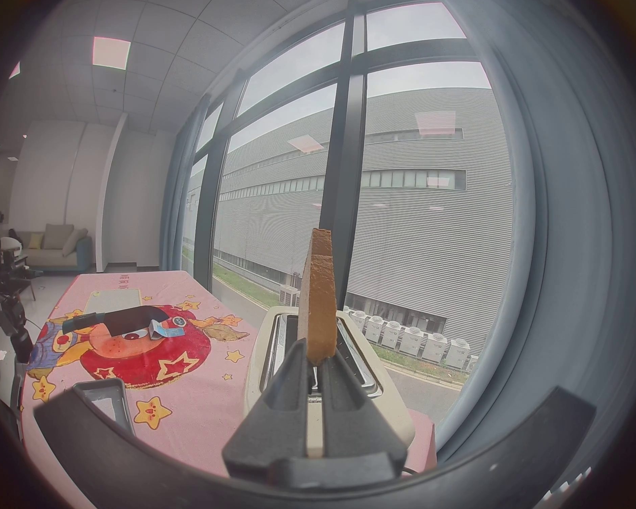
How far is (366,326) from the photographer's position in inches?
23.81

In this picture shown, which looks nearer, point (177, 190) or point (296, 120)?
point (296, 120)

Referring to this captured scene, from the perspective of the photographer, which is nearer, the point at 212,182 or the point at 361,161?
the point at 361,161

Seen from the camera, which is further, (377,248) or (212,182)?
(212,182)

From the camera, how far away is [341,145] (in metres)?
0.608

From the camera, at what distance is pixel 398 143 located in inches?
21.49

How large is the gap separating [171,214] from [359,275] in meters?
2.301

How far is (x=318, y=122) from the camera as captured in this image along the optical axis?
2.487 ft

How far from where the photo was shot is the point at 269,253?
93.7 centimetres

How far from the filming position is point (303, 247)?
79.6cm

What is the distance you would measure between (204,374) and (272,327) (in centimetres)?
21.6

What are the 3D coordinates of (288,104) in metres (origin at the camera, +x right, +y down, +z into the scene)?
(-0.185, -0.966, 0.902)

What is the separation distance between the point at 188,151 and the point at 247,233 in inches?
69.27

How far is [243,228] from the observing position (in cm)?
112.8

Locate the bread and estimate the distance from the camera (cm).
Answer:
(319, 305), 7.8 cm

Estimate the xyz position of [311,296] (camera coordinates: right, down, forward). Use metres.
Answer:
(-0.003, 0.020, 0.081)

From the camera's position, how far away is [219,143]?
55.28 inches

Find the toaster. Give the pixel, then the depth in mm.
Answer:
(261, 363), 139 mm

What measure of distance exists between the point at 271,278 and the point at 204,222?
1068 millimetres
